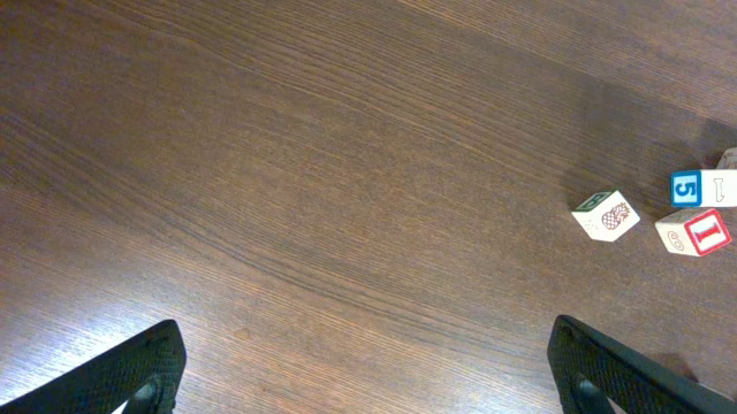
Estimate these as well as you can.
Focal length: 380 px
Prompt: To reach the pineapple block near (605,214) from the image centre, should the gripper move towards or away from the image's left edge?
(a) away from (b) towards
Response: a

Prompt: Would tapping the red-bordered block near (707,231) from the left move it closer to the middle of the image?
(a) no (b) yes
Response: a

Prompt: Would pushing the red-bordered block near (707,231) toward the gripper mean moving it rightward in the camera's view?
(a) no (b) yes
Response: a

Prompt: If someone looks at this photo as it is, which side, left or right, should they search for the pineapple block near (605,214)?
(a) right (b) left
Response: a

